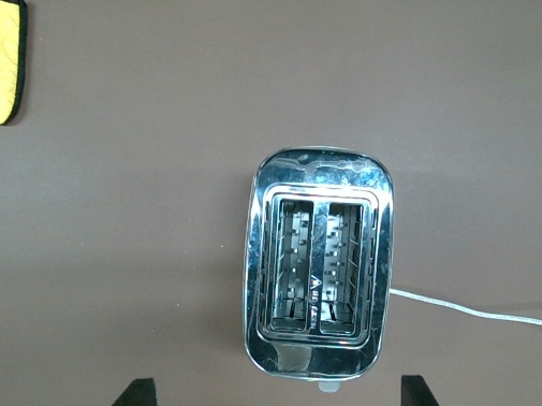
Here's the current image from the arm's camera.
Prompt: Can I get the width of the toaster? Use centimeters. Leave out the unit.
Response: 15.5

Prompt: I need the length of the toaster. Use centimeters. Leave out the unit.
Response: 24.6

